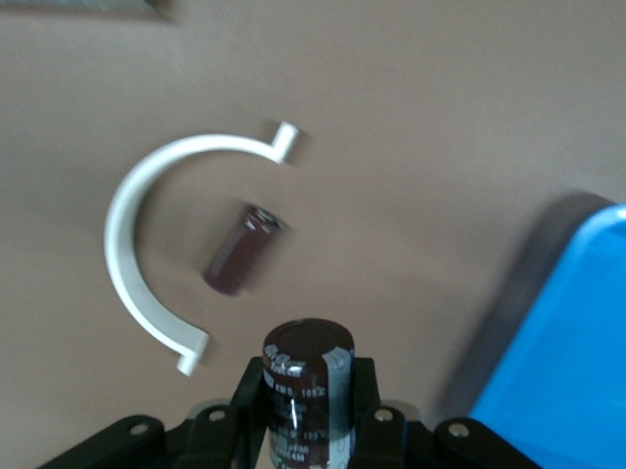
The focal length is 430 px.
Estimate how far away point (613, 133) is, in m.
0.303
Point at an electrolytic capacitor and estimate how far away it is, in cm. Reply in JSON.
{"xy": [305, 397], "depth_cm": 13.0}
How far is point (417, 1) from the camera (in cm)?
27.9
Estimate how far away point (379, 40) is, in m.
0.285
